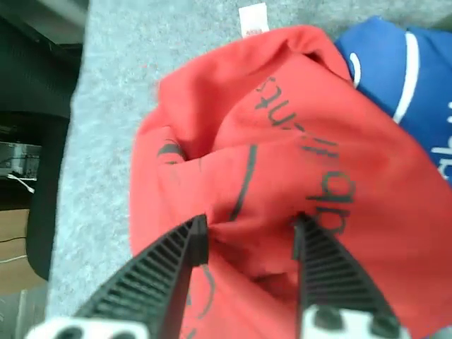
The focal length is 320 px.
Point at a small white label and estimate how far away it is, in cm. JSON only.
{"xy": [254, 20], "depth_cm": 23.3}
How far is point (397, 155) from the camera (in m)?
0.143
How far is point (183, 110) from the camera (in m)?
0.187
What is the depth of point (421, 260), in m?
0.133
